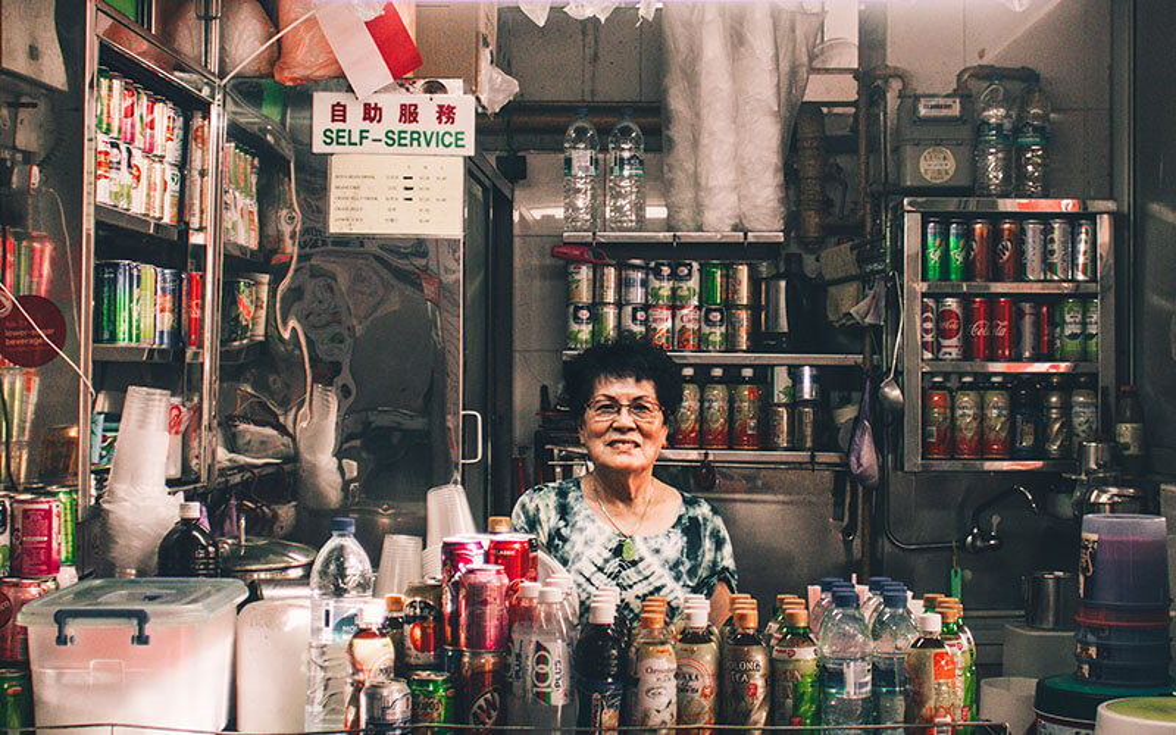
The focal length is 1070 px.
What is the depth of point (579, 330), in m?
4.320
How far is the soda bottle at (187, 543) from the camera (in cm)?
229.5
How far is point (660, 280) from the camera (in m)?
4.312
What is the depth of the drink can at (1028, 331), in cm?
414.1
